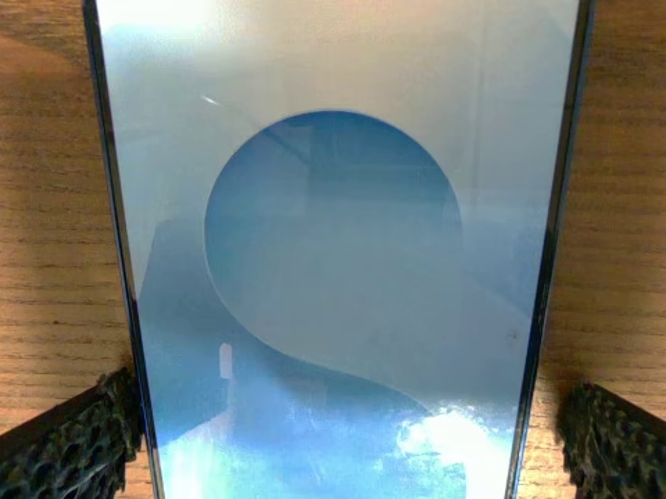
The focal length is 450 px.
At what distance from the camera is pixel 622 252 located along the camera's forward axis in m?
0.08

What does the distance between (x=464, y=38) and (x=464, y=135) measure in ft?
0.05

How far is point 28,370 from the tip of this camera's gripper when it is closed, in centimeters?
6.9

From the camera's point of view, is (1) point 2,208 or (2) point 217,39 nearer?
(2) point 217,39

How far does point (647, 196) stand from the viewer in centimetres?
8.1

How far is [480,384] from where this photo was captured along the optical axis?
85mm

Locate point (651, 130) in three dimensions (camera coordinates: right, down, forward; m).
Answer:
(0.057, -0.021, 0.077)

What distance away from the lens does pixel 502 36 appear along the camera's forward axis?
0.218 ft

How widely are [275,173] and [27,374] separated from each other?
0.241 ft

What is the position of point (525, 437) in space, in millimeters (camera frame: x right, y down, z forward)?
(42, 41, 96)

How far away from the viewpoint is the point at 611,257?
0.09 metres

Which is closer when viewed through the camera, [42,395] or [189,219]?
[189,219]

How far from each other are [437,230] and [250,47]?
41 millimetres

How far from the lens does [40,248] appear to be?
9.1 centimetres

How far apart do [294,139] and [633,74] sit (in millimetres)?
59

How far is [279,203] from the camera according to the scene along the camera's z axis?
2.97 inches

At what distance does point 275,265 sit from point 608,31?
6.9 cm

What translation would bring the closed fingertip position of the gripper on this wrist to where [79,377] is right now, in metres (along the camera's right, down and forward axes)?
(-0.058, -0.006, 0.004)

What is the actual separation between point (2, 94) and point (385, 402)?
3.53 inches

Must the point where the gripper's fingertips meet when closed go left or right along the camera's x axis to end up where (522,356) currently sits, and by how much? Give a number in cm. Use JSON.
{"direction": "right", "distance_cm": 3.2}

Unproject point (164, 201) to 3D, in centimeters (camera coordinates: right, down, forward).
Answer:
(-2.8, -0.8, 7.6)

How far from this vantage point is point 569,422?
3.49 inches

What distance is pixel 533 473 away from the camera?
0.10 meters
